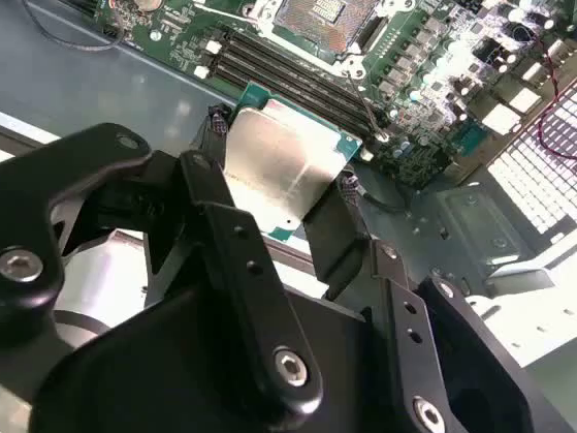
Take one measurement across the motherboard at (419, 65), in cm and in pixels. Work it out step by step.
Actual span: about 28.2 cm
Endpoints: (166, 65), (562, 65)
Apparent span = 562 - 166 = 396 px
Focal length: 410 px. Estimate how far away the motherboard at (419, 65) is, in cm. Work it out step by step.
Depth = focal length * actual span / apparent span = 410 * 28.2 / 396 = 29.2 cm
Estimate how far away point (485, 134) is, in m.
0.321
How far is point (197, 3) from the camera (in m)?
0.236
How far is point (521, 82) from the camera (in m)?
0.289
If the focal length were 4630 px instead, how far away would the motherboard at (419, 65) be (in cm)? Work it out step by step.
Depth = focal length * actual span / apparent span = 4630 * 28.2 / 396 = 329.7 cm
